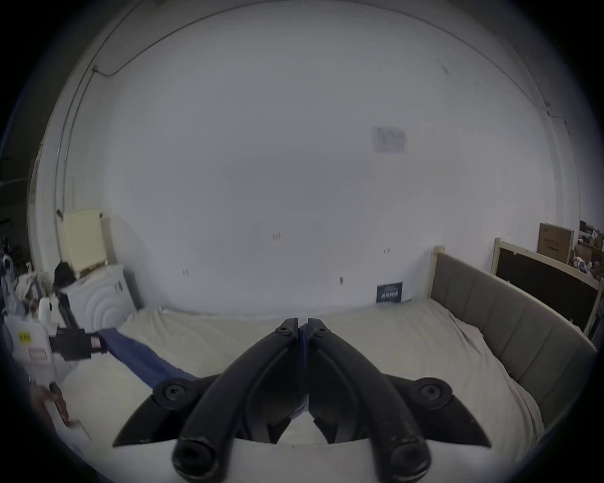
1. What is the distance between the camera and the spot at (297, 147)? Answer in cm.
84.4 centimeters
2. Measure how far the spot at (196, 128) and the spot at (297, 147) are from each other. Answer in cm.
64.3 centimeters
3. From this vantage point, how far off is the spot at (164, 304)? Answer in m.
1.075 meters
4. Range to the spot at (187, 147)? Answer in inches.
32.9 inches
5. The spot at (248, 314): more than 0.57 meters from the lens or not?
yep
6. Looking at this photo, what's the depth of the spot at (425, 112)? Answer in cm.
76.0 centimeters
